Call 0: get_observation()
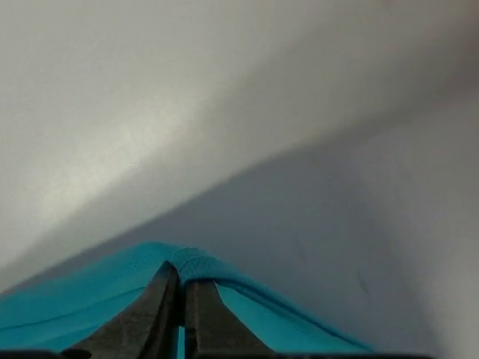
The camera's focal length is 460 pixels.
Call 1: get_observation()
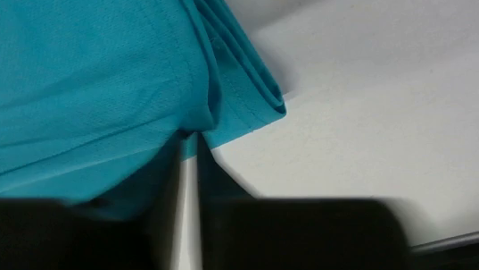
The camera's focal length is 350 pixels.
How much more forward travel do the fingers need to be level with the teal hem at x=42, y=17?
Moving straight along its axis, the tool tip reaches the level of the teal hem at x=42, y=17 after 5.4cm.

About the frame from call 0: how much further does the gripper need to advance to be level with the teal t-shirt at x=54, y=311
The forward offset of the teal t-shirt at x=54, y=311 from the gripper's fingertips along the approach axis is 4.5cm.

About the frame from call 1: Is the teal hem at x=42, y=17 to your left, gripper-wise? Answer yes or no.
yes

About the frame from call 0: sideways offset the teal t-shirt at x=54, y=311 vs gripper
The side-to-side move that centers the gripper on the teal t-shirt at x=54, y=311 is 8.1cm to the left.

